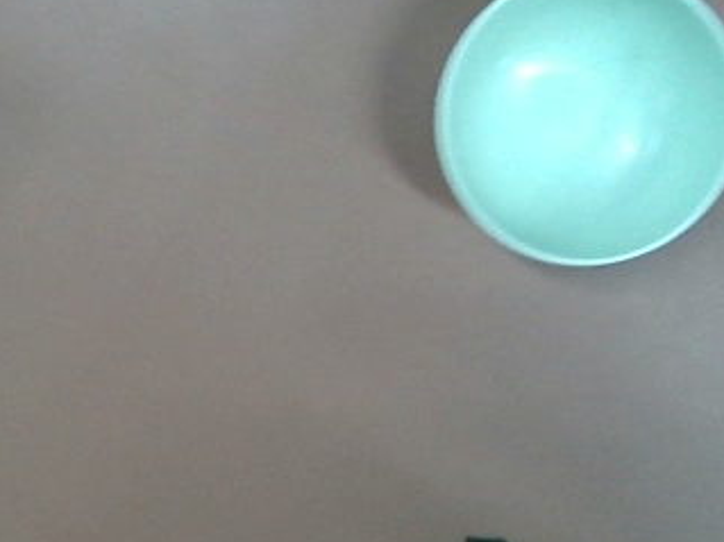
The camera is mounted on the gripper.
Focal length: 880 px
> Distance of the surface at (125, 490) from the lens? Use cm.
about 48.8 cm
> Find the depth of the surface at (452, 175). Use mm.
about 414 mm
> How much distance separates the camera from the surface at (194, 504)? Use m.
about 0.491 m
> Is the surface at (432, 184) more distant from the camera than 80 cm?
no
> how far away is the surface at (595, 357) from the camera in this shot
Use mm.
about 485 mm
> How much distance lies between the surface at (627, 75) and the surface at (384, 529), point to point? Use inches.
about 10.7 in
